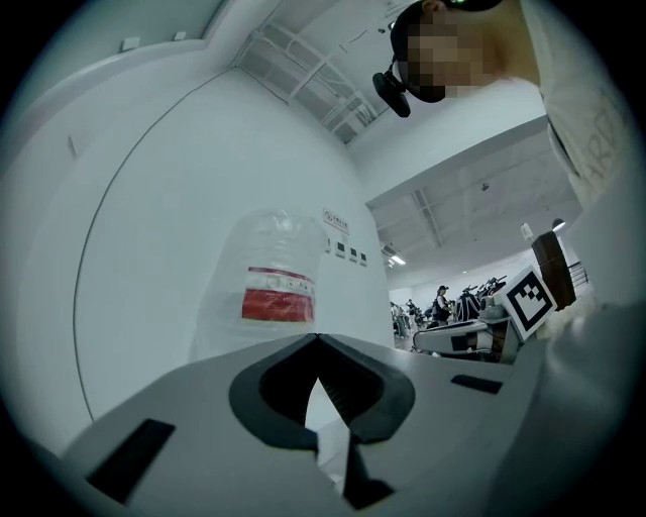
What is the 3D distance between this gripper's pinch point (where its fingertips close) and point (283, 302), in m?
0.20

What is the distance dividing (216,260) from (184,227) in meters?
0.15

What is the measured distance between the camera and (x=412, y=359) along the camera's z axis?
63mm

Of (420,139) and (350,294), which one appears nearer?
(350,294)

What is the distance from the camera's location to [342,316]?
0.79m

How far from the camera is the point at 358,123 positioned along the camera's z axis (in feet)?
5.42

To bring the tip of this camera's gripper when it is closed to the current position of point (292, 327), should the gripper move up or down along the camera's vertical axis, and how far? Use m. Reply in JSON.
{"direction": "down", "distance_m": 0.083}

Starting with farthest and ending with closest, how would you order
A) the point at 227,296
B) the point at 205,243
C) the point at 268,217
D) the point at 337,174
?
1. the point at 337,174
2. the point at 205,243
3. the point at 268,217
4. the point at 227,296

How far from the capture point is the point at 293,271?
0.32 metres

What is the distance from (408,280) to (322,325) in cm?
631.0

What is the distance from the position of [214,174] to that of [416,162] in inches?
64.51

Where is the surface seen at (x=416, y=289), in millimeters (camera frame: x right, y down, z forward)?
(4242, 1372, 6124)

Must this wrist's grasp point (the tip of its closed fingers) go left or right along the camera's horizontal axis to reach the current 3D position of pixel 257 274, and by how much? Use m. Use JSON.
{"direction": "left", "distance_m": 0.133}

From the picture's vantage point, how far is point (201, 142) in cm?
45.9

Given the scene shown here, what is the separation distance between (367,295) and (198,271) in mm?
973

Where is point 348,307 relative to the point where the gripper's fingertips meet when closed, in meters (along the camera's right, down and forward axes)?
(0.146, 0.226, 0.731)

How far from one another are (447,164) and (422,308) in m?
6.52

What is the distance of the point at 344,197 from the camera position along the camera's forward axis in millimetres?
1236

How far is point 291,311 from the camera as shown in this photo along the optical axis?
290 millimetres

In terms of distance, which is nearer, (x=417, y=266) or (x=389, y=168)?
(x=389, y=168)

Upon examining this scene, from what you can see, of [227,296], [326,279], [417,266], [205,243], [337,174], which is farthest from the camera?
[417,266]

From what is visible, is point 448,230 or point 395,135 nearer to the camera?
point 395,135

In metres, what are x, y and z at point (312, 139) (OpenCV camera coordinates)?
(-0.088, -1.114, 1.207)

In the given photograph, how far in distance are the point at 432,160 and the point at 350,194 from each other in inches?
33.78

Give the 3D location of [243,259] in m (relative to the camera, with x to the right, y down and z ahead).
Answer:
(-0.161, 0.000, 0.294)

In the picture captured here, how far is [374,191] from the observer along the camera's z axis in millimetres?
1517

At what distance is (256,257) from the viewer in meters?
0.30
